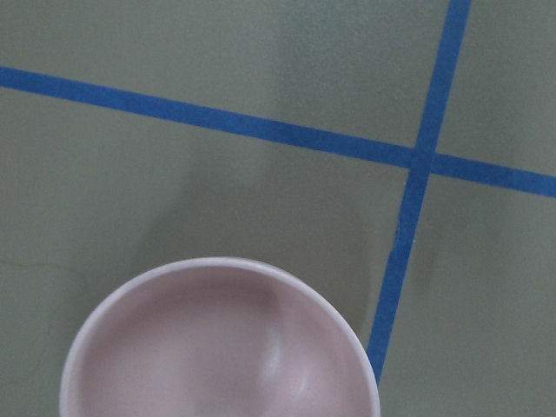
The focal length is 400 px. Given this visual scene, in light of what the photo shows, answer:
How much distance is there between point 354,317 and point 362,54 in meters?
0.13

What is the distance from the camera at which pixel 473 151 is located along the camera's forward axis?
0.638 ft

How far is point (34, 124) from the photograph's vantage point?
7.94 inches

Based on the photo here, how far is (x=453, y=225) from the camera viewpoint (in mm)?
198

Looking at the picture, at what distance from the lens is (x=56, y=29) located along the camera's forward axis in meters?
0.20

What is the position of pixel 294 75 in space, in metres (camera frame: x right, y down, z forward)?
(0.008, -0.064, 0.195)

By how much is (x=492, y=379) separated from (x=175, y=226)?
180mm

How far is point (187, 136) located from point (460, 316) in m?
0.17

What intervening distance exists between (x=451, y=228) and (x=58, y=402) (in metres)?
0.23

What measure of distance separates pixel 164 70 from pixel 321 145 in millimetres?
85

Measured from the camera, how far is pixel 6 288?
210 millimetres

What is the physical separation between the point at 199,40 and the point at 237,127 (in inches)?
1.80

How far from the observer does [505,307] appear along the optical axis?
0.660ft

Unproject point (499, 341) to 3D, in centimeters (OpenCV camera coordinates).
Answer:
(11.2, 6.8, 20.3)

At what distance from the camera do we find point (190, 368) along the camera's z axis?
0.20 m

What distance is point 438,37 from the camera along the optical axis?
190mm

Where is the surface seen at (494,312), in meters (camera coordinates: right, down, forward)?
(0.109, 0.053, 0.201)

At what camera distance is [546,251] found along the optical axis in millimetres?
198
